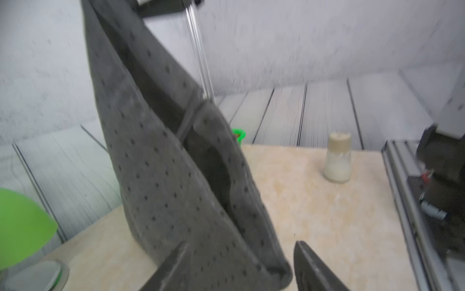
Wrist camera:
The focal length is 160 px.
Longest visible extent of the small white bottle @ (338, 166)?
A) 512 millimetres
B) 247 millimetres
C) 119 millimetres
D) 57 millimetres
C
